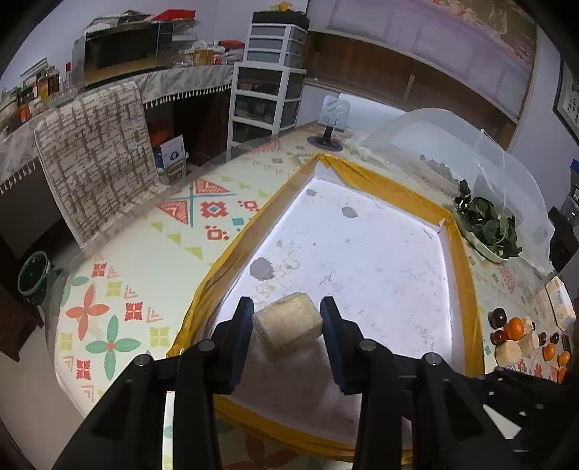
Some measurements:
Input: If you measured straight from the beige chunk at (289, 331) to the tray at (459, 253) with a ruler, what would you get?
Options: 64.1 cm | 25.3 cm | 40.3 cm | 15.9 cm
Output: 25.3 cm
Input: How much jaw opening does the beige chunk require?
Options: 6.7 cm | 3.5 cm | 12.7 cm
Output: 3.5 cm
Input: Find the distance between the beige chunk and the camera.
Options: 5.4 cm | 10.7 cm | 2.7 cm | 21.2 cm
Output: 10.7 cm
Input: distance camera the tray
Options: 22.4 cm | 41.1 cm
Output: 22.4 cm
